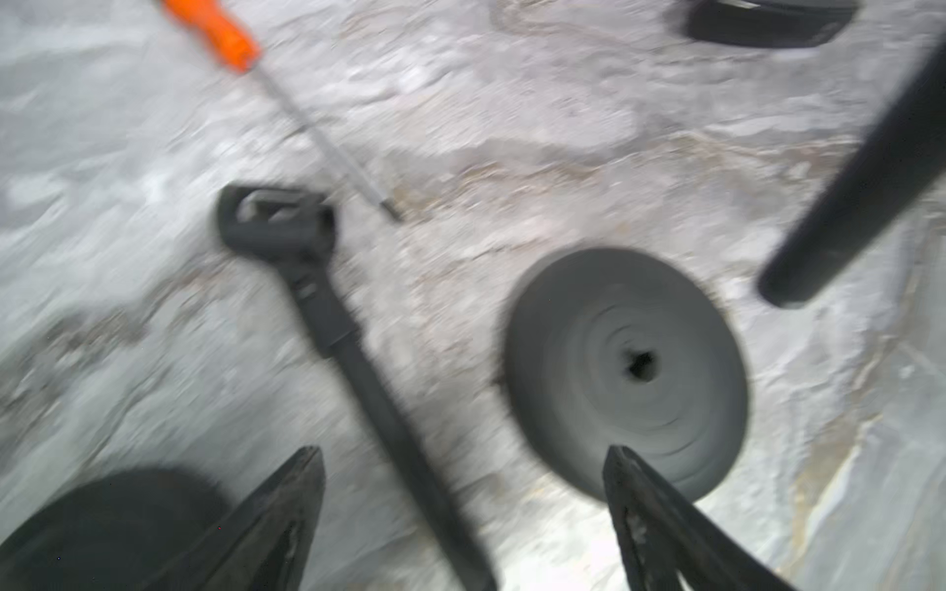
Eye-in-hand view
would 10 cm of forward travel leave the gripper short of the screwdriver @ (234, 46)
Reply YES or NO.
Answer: YES.
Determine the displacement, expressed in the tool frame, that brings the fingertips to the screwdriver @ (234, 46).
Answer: Move the gripper 14.3 cm left, 11.6 cm up and 18.0 cm forward.
